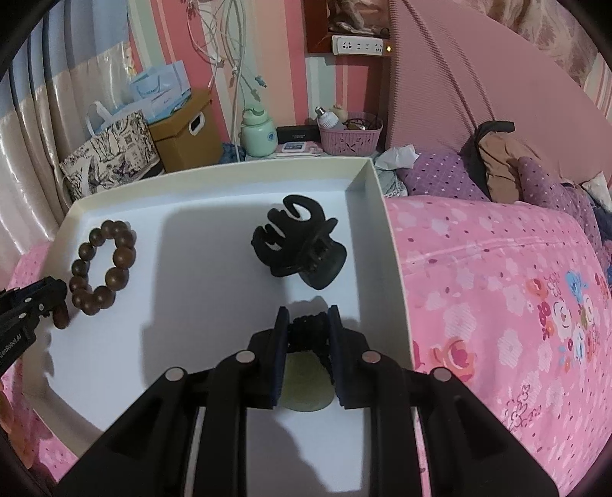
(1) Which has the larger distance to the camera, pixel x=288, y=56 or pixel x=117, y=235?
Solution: pixel x=288, y=56
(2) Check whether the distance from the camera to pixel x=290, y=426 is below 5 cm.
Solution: no
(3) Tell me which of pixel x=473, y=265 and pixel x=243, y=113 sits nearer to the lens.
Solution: pixel x=473, y=265
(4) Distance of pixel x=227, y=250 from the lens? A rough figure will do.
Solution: ~16 cm
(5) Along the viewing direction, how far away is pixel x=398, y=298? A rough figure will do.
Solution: ~11 cm
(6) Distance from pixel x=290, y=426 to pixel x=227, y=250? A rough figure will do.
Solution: ~12 cm
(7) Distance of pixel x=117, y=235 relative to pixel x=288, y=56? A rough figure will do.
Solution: ~68 cm
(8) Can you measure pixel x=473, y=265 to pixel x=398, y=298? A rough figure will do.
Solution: ~8 cm
